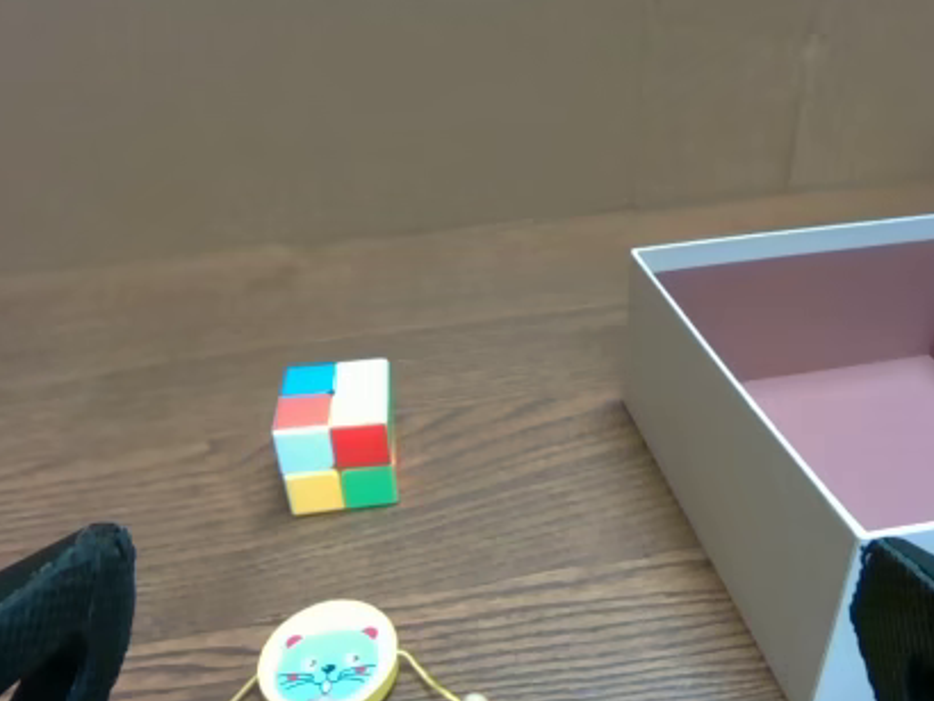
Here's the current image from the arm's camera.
1. How far are you from the box near (898, 381)? Measure from the fingertips.
(A) 11.1 centimeters (B) 20.8 centimeters (C) 38.7 centimeters (D) 6.0 centimeters
C
2. Before grasping the cube near (331, 413), should you move the gripper right?
(A) No (B) Yes
A
3. What is the depth gap between the gripper fingertips and the cube near (331, 413), along the approach direction only?
(A) 19.7 centimeters (B) 36.7 centimeters
A
